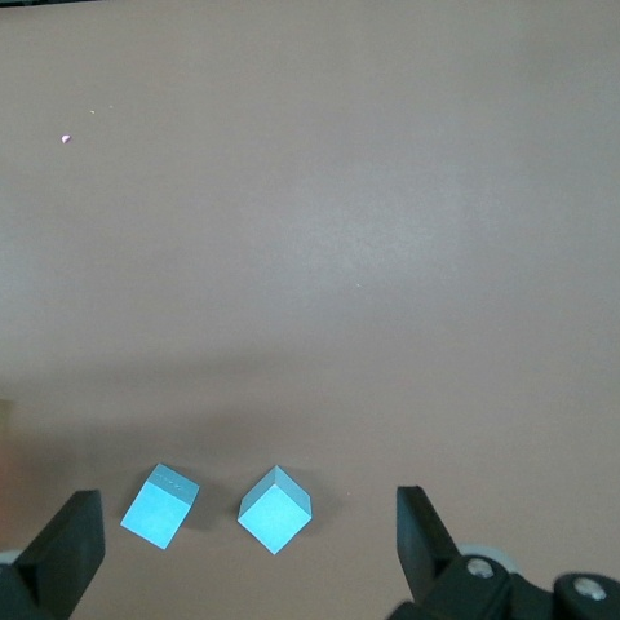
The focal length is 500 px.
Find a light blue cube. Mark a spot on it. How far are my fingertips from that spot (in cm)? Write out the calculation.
Where the fingertips would meet: at (251, 494), depth: about 16.4 cm
Light blue cube: at (162, 504), depth: about 56.1 cm
Forward = object depth - fingertip depth = 56.1 - 16.4 = 39.7 cm
Right of the fingertips: about -12.7 cm
Down from the fingertips: about 15.7 cm
Total distance = sqrt(forward^2 + right^2 + down^2) = sqrt(39.7^2 + (-12.7)^2 + 15.7^2) = 44.5 cm
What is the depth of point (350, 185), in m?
0.599
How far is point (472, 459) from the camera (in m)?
0.614
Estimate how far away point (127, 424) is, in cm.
61.5
